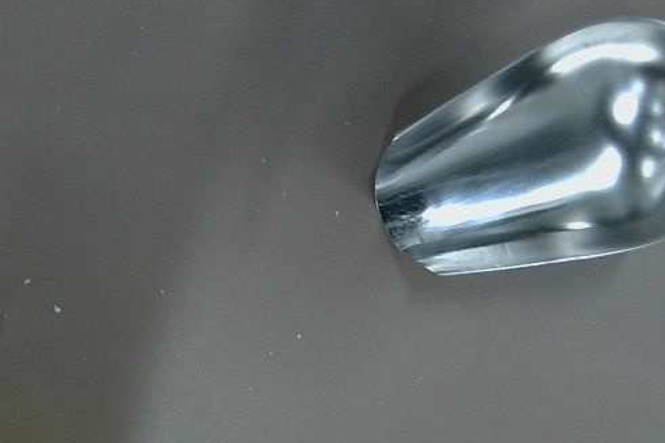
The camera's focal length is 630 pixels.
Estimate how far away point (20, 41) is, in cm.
29.3
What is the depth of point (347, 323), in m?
0.309
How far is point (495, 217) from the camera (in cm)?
28.6
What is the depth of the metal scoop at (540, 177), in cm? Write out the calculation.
Real size ~ 9.2 cm
Edge pixels: (525, 55), (552, 263)
Size in pixels = sqrt((552 - 525)**2 + (263 - 55)**2) = 210 px
Depth = focal length * real size / size in pixels = 630 * 9.2 / 210 = 27.6 cm
